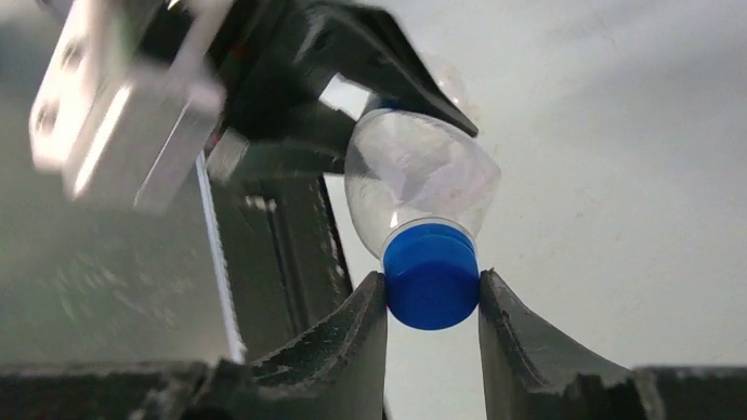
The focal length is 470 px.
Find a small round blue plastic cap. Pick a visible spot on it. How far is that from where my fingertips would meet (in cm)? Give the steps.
Where the fingertips would meet: pixel (433, 278), depth ~ 14.9 cm
Small round blue plastic cap: pixel (430, 257), depth ~ 13.0 cm
Forward = object depth - fingertip depth = 13.0 - 14.9 = -1.9 cm
Right of the fingertips ~ -0.1 cm
Down from the fingertips ~ -0.8 cm
Total distance = sqrt(forward**2 + right**2 + down**2) = sqrt((-1.9)**2 + (-0.1)**2 + (-0.8)**2) = 2.1 cm
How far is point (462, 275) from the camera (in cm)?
13.2
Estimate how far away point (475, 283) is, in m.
0.133
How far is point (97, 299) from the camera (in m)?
0.493
